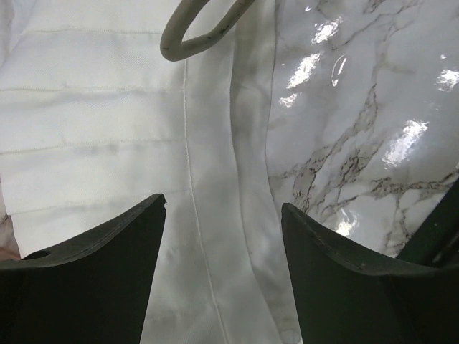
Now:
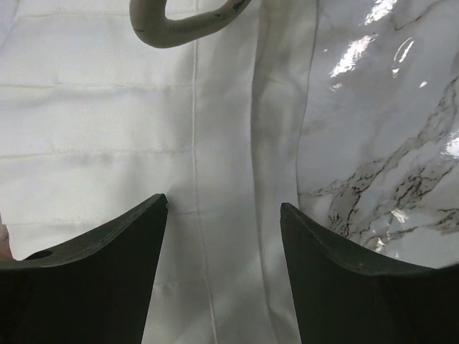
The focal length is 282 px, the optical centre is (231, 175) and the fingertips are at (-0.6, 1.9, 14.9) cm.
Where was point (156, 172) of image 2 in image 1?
[156, 157]
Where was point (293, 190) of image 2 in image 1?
[264, 174]
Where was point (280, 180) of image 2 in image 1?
[254, 166]
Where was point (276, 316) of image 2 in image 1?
[260, 273]
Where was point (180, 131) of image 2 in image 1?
[174, 124]
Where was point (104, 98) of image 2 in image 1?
[108, 99]
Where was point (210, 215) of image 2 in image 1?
[202, 192]
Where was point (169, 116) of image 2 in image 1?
[165, 112]
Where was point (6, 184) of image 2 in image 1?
[17, 176]
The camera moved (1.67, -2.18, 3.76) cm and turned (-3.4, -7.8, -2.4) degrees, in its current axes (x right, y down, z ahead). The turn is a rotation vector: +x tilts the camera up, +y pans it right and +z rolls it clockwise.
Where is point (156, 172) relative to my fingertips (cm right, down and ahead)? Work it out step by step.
In image 1: (156, 157)
Lens distortion: small
Corrected for the turn = (156, 157) rotated by (3.4, 7.8, 2.4) degrees = (197, 139)
Disparity in x = 197 - 156 = 41 px
Pixels from centre = 197 - 231 = -34 px
Depth = (focal length · move right - pixels from centre · move ahead) / disparity = (282 · 1.67 - (-34) · 3.76) / 41 = (470.94 - (-127.84)) / 41 = 598.78 / 41 = 14.6 cm
Right of the camera = (x - centre x) · depth / focal length = (156 - 231) · 14.6 / 282 = -3.9 cm
Down from the camera = (y - centre y) · depth / focal length = (172 - 175) · 14.6 / 282 = -0.2 cm
From the fingertips = (right, down, depth) - fingertips = (-3.9, -0.2, 14.6) - (-0.6, 1.9, 14.9) = (-3.3, -2.1, -0.3) cm
Would the fingertips close on that exact spot? maybe
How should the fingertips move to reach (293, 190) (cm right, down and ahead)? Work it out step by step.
In image 1: (264, 174)
Lens distortion: small
Corrected for the turn = (264, 174) rotated by (3.4, 7.8, 2.4) degrees = (304, 159)
Disparity in y = 159 - 190 = -31 px
Pixels from centre = 159 - 175 = -16 px
Depth = (focal length · move down - pixels from centre · move ahead) / disparity = (282 · (-2.18) - (-16) · 3.76) / (-31) = (-614.76 - (-60.16)) / (-31) = -554.6 / (-31) = 17.9 cm
Right of the camera = (x - centre x) · depth / focal length = (293 - 231) · 17.9 / 282 = 3.9 cm
Down from the camera = (y - centre y) · depth / focal length = (190 - 175) · 17.9 / 282 = 1.0 cm
From the fingertips = (right, down, depth) - fingertips = (3.9, 1.0, 17.9) - (-0.6, 1.9, 14.9) = (4.5, -0.9, 3.0) cm
Would the fingertips close on that exact spot? no
